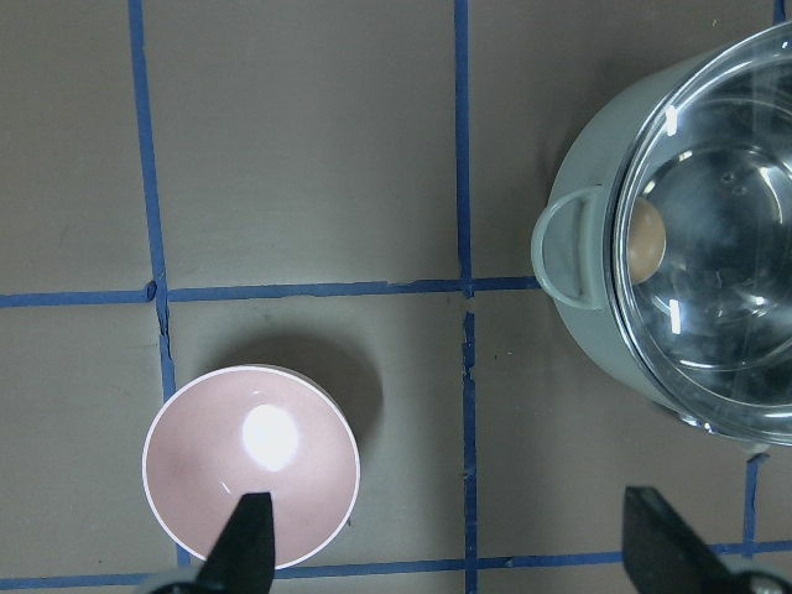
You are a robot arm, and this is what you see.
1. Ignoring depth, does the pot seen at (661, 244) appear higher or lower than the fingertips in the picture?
Higher.
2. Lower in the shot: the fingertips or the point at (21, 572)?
The point at (21, 572).
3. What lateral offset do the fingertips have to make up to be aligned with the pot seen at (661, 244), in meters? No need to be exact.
Right: 0.16 m.
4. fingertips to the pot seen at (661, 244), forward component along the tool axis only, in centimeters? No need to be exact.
23 cm.
